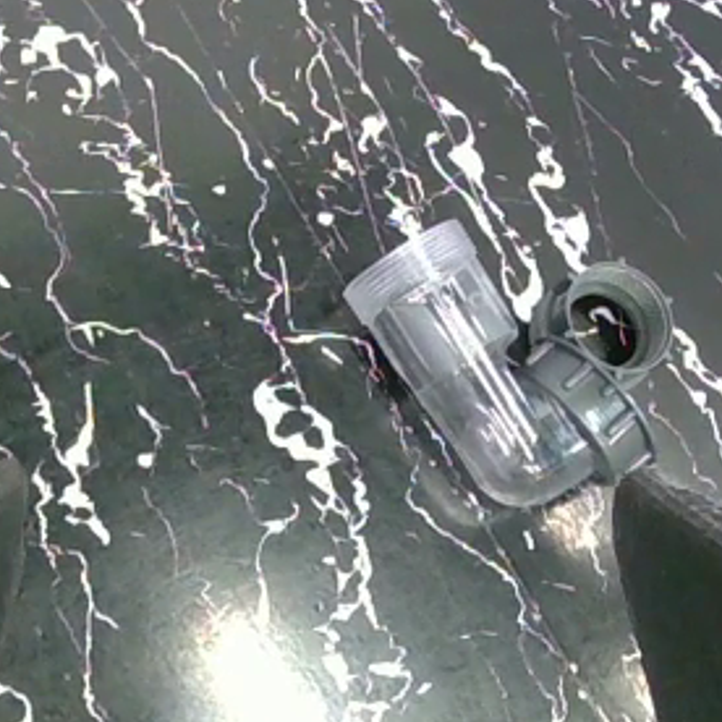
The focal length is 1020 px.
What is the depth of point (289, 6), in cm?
49.2
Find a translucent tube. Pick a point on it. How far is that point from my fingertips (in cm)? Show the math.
Where the fingertips would meet: pixel (317, 482), depth ≈ 14.9 cm
Translucent tube: pixel (427, 302), depth ≈ 40.5 cm
Forward = object depth - fingertip depth = 40.5 - 14.9 = 25.6 cm
Right of the fingertips ≈ 4.0 cm
Down from the fingertips ≈ -3.8 cm
Straight-line distance = √(forward² + right² + down²) = √(25.6² + 4.0² + (-3.8)²) = 26.2 cm
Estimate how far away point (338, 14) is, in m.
0.498
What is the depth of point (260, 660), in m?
0.388
